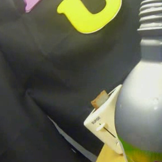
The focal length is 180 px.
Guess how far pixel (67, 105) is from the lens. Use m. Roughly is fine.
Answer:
0.97 metres
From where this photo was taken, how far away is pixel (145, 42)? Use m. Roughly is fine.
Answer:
0.08 metres
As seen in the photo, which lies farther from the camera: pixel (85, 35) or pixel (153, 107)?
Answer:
pixel (85, 35)
